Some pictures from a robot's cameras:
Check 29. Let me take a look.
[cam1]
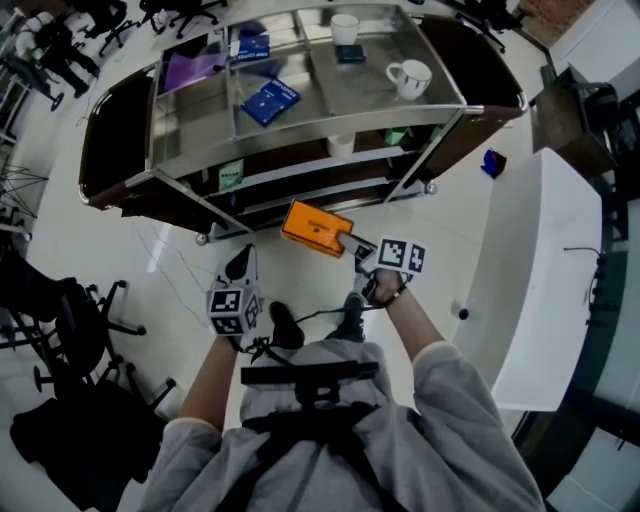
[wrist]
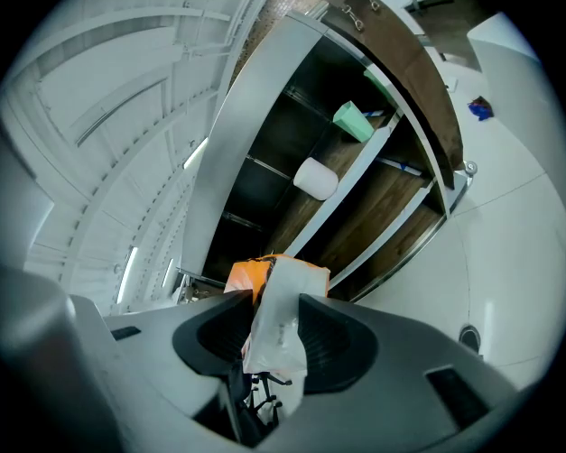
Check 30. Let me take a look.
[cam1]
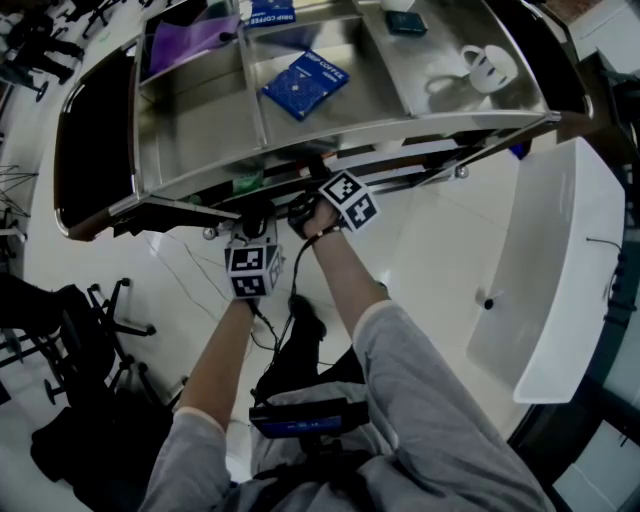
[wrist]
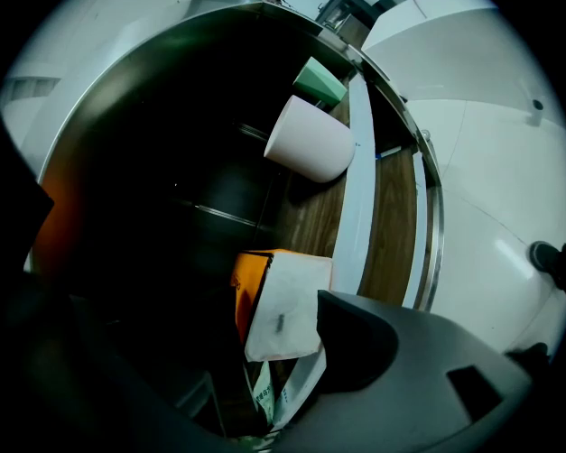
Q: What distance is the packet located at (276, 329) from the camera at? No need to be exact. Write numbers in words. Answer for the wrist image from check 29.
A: nine centimetres
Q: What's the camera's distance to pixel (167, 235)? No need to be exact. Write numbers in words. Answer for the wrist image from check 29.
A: three hundred fifty-seven centimetres
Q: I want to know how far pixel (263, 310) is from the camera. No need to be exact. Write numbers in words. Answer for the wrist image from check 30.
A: nine centimetres
